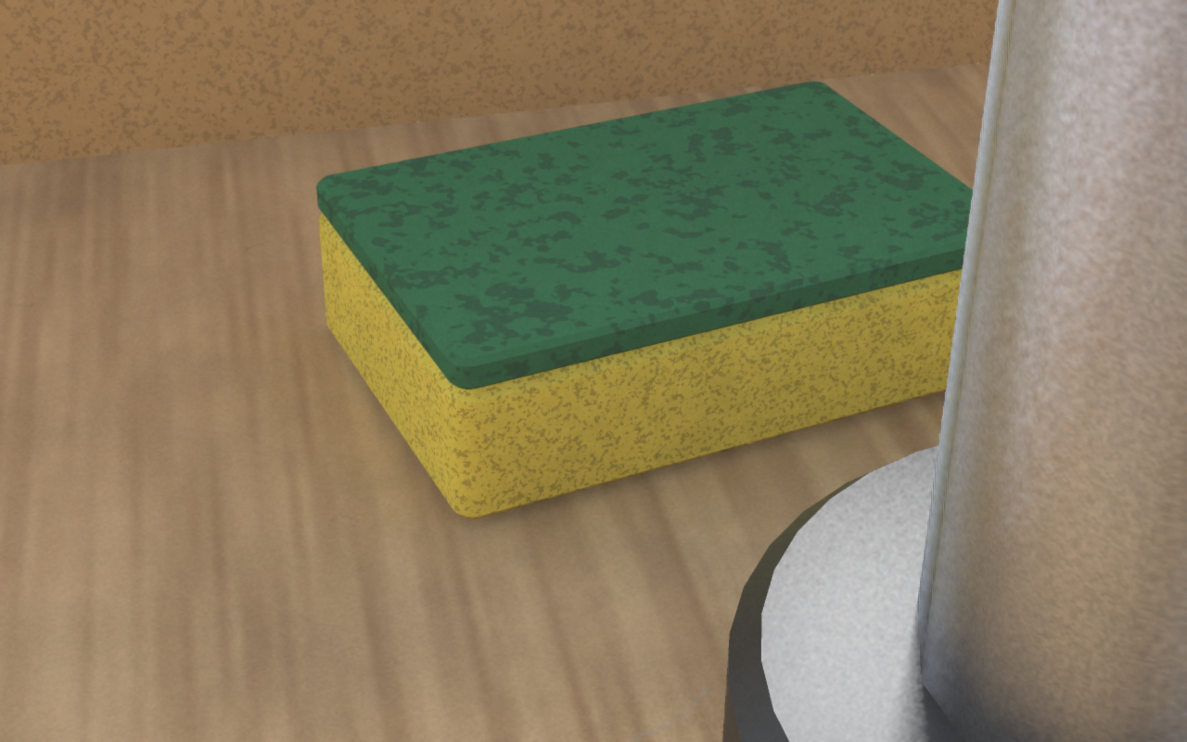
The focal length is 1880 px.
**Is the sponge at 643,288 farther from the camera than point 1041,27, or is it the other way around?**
sponge at 643,288

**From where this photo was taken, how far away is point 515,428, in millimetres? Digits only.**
309

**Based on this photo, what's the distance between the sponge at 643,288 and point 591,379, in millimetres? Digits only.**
19

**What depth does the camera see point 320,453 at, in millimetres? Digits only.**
334

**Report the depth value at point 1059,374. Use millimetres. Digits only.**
191

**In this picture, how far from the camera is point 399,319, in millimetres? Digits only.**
323

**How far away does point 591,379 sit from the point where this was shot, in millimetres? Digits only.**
311

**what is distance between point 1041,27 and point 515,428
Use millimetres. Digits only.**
146

